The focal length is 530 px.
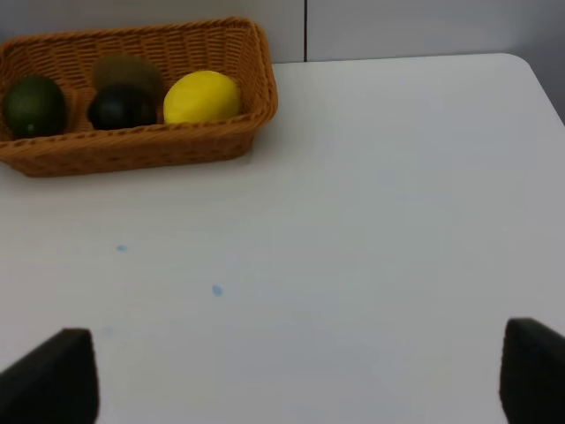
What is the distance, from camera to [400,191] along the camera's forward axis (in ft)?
1.704

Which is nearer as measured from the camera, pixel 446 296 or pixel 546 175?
pixel 446 296

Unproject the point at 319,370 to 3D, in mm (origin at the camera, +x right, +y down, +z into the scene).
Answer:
(28, 115, 398)

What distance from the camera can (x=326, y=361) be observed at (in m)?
0.403

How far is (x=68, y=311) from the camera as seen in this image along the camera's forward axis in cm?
44.4

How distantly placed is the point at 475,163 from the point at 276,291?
0.818ft

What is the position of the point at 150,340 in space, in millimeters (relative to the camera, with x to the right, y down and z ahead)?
(-103, 98, 422)

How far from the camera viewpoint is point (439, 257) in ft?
1.520

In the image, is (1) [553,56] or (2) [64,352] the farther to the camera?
(1) [553,56]

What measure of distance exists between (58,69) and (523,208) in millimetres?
521

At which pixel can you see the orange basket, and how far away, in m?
(131, 149), 0.506 m

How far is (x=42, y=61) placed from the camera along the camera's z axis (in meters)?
0.611

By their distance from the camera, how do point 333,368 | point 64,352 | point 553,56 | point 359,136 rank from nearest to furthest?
point 64,352, point 333,368, point 359,136, point 553,56

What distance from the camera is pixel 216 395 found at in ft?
1.278

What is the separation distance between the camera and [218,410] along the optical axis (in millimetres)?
382

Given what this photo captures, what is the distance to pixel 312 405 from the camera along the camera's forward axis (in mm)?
381

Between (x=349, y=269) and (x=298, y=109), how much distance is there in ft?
0.763

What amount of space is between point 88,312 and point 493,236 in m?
0.354
